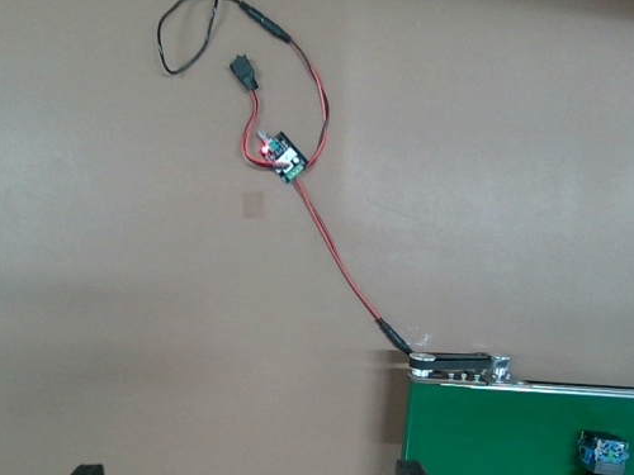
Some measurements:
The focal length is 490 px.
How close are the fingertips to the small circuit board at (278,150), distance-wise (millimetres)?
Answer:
444
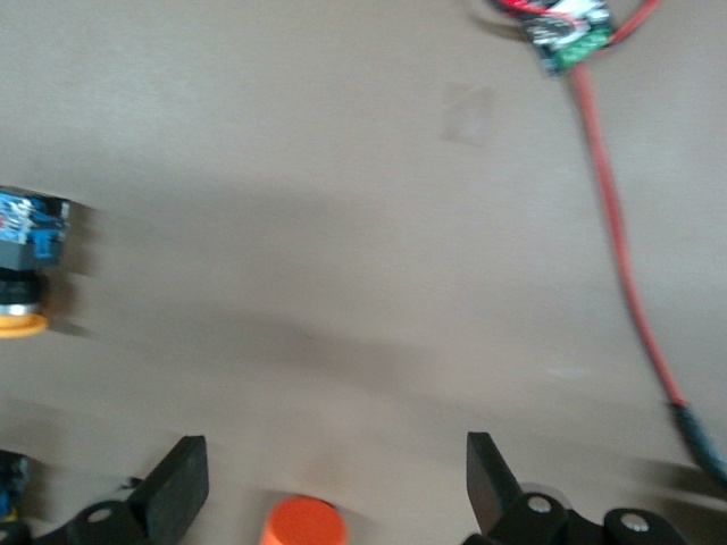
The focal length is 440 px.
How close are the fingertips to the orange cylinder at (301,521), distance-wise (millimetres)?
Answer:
121
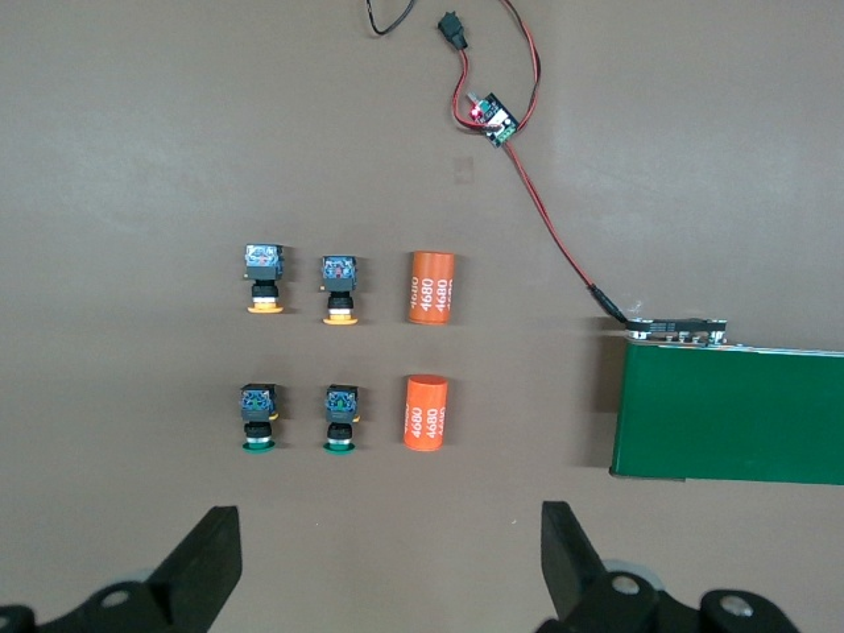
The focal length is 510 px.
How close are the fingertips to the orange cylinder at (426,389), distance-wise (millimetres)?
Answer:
415
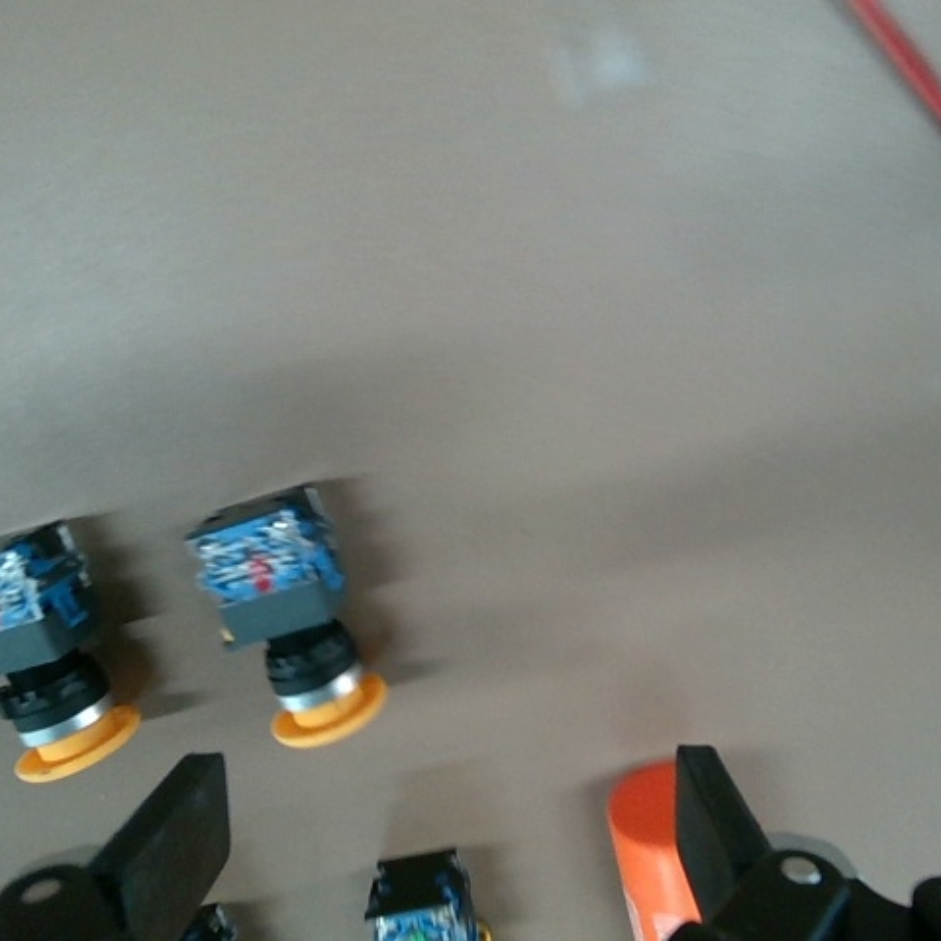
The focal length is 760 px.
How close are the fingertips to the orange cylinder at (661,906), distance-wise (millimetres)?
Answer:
133
